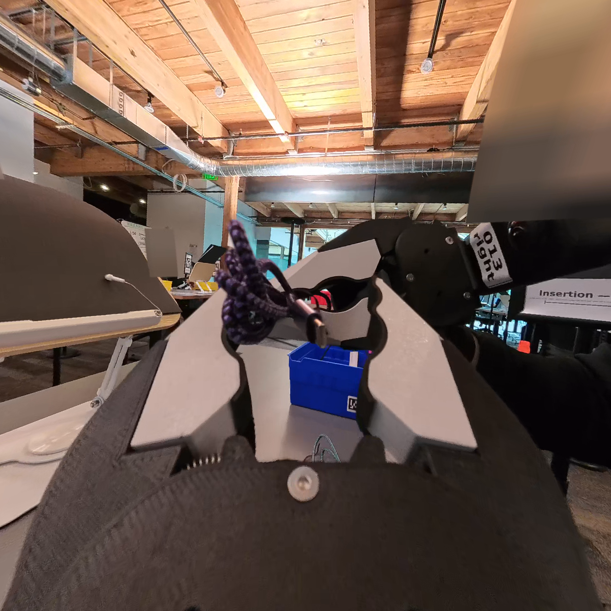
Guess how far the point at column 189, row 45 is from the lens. About 285.4 cm from the camera.
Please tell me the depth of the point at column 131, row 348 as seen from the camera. Somewhere near 292.4 cm.
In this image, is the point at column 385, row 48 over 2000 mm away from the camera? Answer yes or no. Yes
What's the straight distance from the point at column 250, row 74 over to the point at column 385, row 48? Around 143.6 cm.
